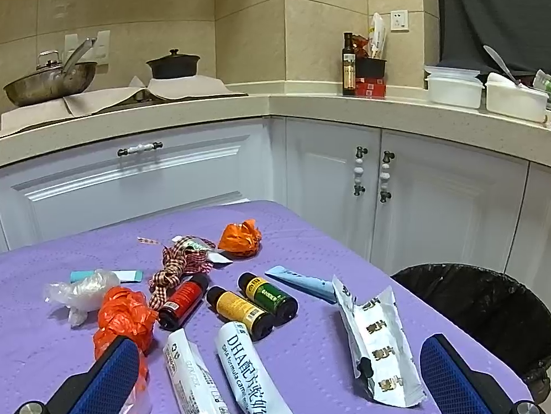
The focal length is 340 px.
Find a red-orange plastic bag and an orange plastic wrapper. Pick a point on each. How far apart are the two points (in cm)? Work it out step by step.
Red-orange plastic bag: pixel (124, 314), depth ≈ 24.9 cm
Orange plastic wrapper: pixel (240, 239), depth ≈ 39.2 cm
Gap across the image ≈ 10.0 cm
Depth gap = 39.2 - 24.9 = 14.3 cm
Distance = √(gap across the image² + depth gap²) = √(10.0² + 14.3²) = 17.4 cm
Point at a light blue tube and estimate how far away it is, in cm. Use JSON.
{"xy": [308, 284], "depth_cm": 33.4}
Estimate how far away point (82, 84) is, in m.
0.82
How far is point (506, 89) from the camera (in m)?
0.62
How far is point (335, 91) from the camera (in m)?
1.19
